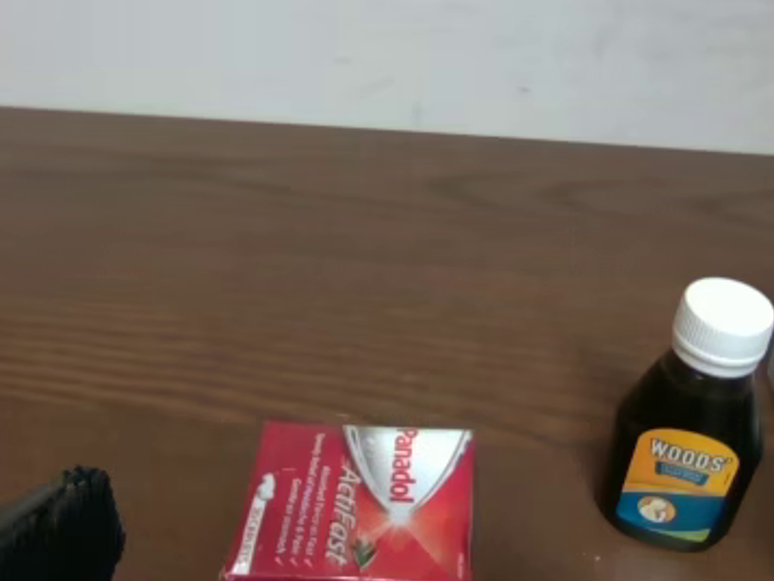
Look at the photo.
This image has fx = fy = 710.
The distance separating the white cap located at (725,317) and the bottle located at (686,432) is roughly 46 millimetres.
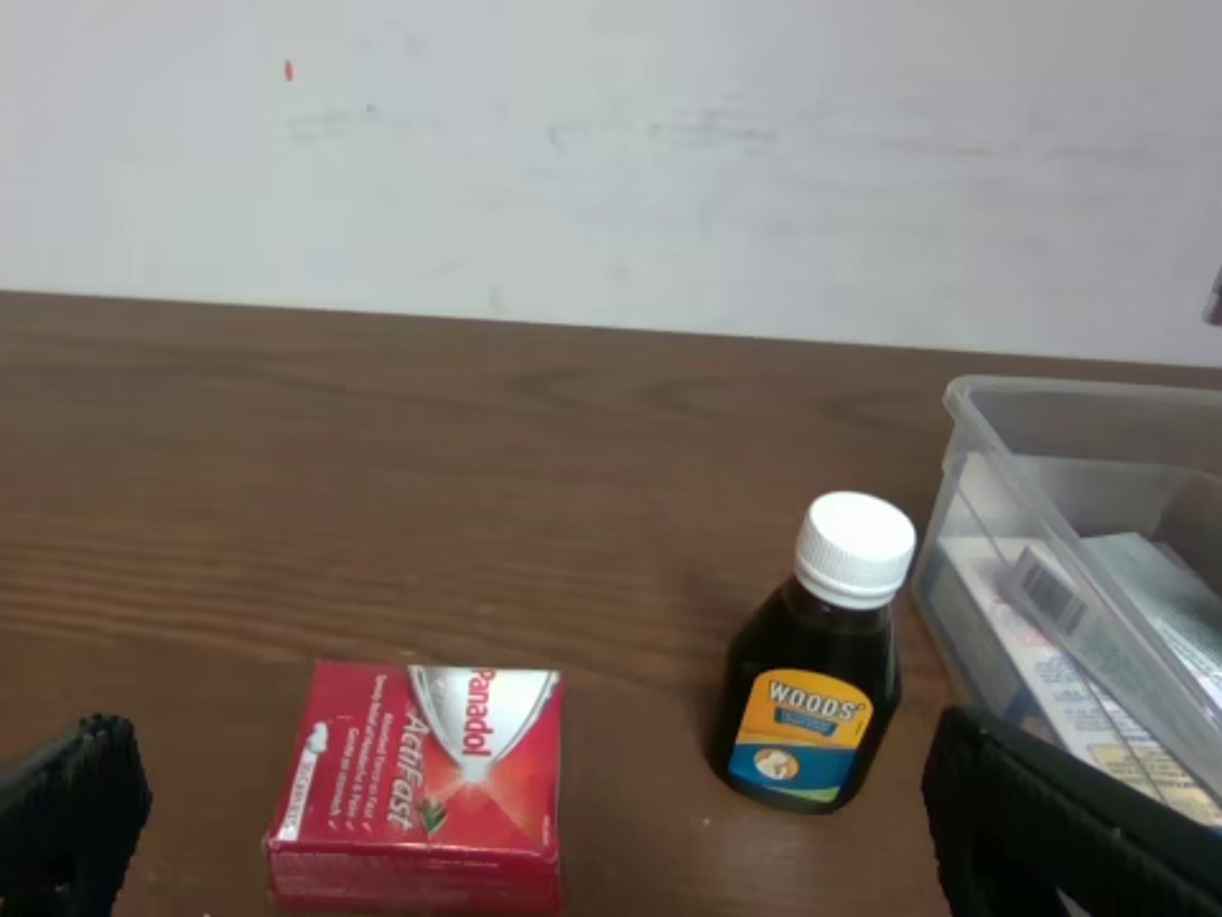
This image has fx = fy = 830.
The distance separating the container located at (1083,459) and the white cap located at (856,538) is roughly 190 millimetres.
